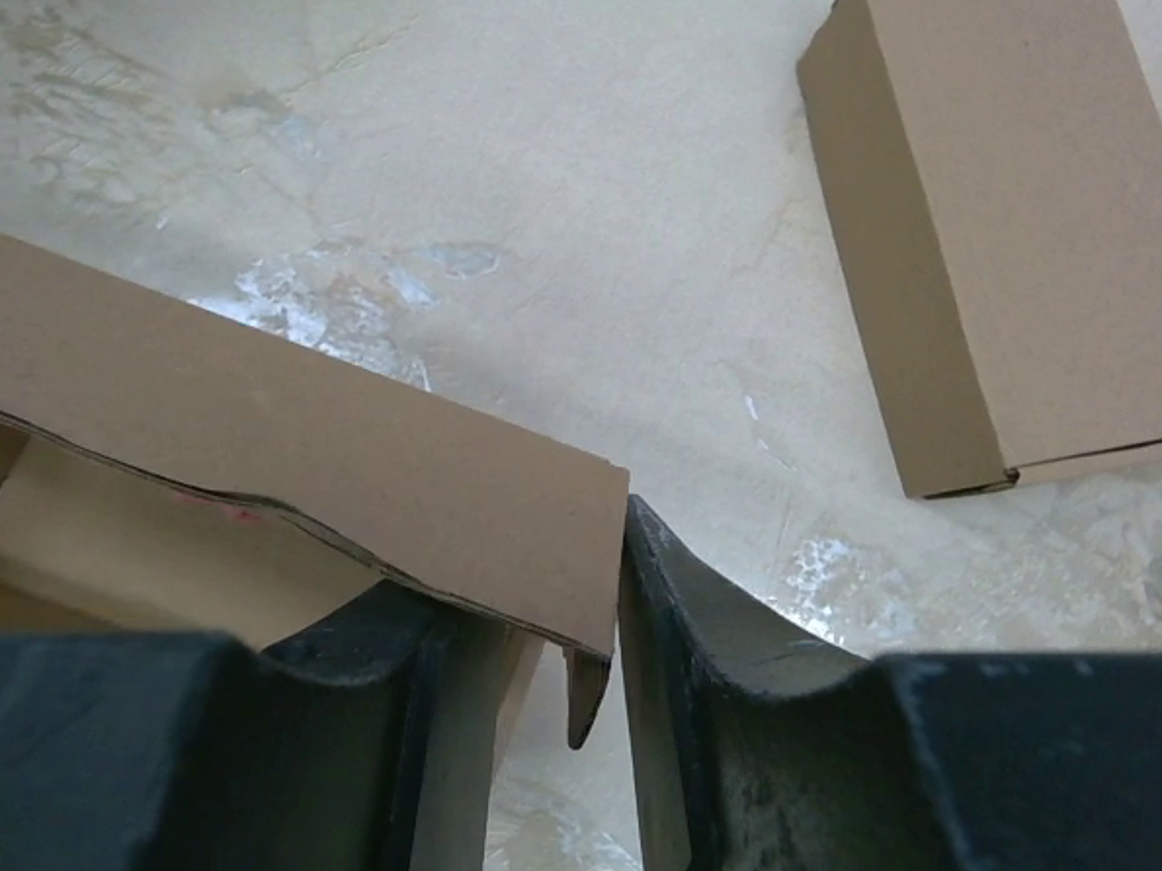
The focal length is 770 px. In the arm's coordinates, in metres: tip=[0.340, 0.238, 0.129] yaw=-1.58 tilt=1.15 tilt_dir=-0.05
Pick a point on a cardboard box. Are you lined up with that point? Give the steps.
Cardboard box: pixel (995, 161)
Where the gripper would land if lowered straight down: (559, 508)
Error right in the image ≈ 0.145 m
Error up in the image ≈ 0.123 m
Image right, in the arm's axes = (cos(yaw), sin(yaw)) = (cos(-1.58), sin(-1.58)) = (-0.009, -1.000)
Image up, in the arm's axes = (-sin(yaw), cos(yaw)) = (1.000, -0.009)
Move = error right * image right + error up * image up = 0.145 * (-0.009, -1.000) + 0.123 * (1.000, -0.009) = (0.122, -0.146) m
Target = tip + move = (0.340, 0.238) + (0.122, -0.146) = (0.462, 0.092) m
Distance to move = sqrt(0.122^2 + (-0.146)^2) = 0.190 m
Lined up (within 0.02 m)? 0.190 >= 0.02, so no
